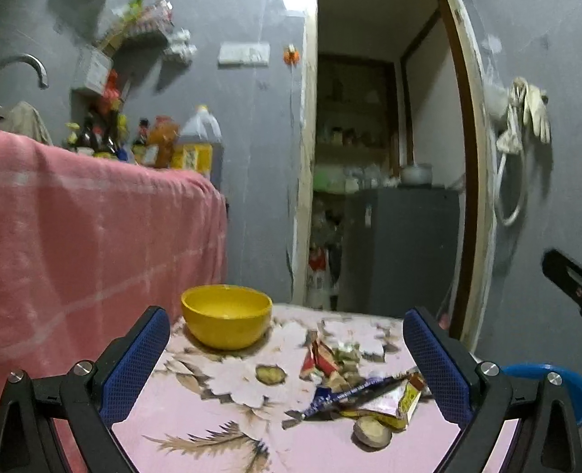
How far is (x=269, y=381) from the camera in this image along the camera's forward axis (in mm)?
298

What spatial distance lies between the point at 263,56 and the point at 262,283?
0.740m

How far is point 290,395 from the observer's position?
0.898ft

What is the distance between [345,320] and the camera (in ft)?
1.468

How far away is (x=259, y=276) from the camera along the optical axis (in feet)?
2.740

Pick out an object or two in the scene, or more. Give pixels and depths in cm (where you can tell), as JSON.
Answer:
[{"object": "pink tablecloth", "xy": [309, 467], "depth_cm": 16.2}, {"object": "yellow bowl", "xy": [226, 314]}]

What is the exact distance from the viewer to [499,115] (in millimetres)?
734

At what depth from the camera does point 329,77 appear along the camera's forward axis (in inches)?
79.02

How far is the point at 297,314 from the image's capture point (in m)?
0.470

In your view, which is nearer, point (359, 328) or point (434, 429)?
point (434, 429)

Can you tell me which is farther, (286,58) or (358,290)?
(358,290)

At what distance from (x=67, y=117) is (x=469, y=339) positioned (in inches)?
64.44

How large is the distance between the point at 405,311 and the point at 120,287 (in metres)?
1.274

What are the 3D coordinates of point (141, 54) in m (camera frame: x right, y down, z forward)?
(-0.554, -0.679, 0.760)

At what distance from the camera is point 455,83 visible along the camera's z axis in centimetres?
118.0

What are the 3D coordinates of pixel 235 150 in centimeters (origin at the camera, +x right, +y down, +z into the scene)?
(-16.9, -26.1, 80.5)

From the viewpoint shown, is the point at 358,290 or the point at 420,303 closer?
the point at 420,303

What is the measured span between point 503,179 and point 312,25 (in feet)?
2.994
